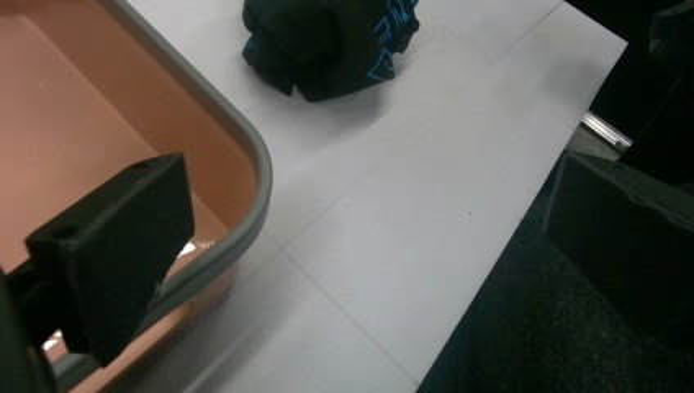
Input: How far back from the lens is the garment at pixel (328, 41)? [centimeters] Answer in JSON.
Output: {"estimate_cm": 22.3}
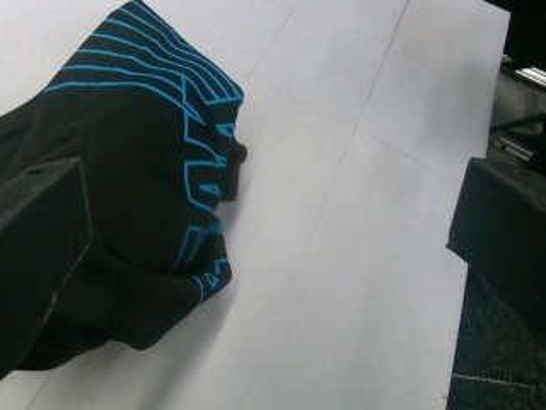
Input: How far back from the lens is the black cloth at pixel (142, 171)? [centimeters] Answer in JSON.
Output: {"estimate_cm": 14.7}
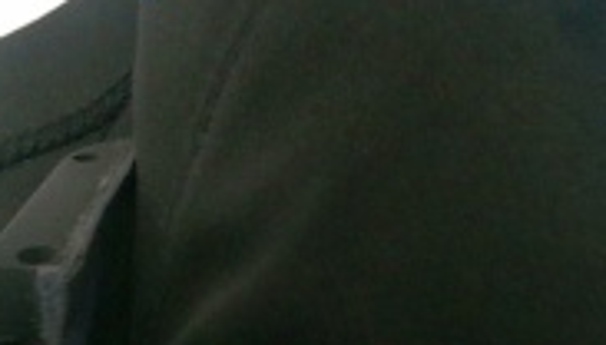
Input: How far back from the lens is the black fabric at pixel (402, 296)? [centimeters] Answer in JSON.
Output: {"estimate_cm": 6.5}
